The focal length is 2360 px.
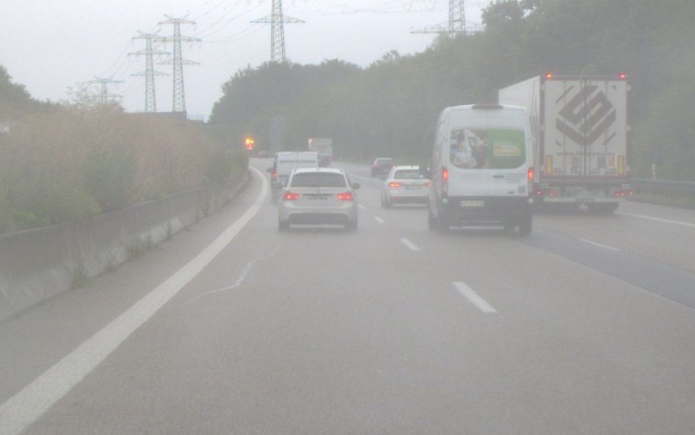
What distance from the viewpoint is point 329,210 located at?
5035 cm

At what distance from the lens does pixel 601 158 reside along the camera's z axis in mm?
66183

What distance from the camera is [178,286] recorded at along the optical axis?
2805 centimetres

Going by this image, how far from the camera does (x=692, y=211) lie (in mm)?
65994

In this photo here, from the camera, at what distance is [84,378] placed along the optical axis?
16593 mm

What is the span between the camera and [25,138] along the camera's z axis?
3226cm

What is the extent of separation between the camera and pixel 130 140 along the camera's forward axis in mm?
40439

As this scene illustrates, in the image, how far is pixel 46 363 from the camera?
17.6 meters
